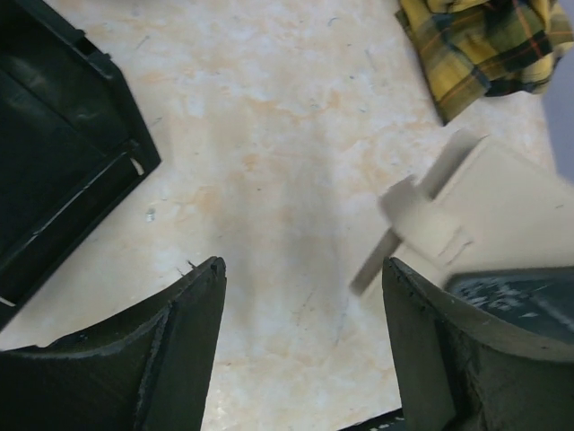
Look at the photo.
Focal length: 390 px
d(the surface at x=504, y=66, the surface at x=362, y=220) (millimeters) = 268
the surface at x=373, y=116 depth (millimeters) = 379
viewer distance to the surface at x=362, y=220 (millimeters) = 347
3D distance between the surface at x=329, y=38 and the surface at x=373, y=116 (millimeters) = 85
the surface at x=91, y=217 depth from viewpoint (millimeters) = 203
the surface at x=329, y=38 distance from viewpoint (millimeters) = 367
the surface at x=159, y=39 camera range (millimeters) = 277
